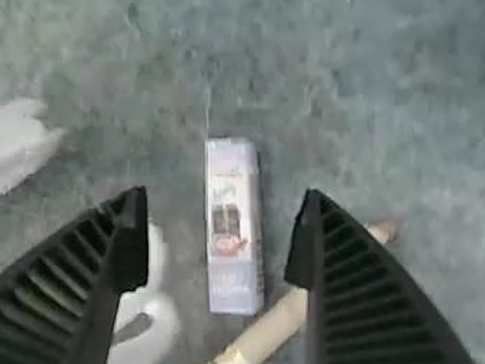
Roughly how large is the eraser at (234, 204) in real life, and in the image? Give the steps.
Real span ≈ 6.1 cm
Edge pixels: (233, 138), (236, 312)
Apparent span = √((236 - 233)² + (312 - 138)²) = 174 px
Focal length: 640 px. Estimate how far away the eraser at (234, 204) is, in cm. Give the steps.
Distance from the camera = focal length × real span / apparent span = 640 × 6.1 / 174 = 22.4 cm
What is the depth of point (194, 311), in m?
0.243
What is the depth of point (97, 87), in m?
0.277
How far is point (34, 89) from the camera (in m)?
0.289
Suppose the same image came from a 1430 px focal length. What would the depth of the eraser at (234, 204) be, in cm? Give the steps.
Distance from the camera = focal length × real span / apparent span = 1430 × 6.1 / 174 = 50.1 cm
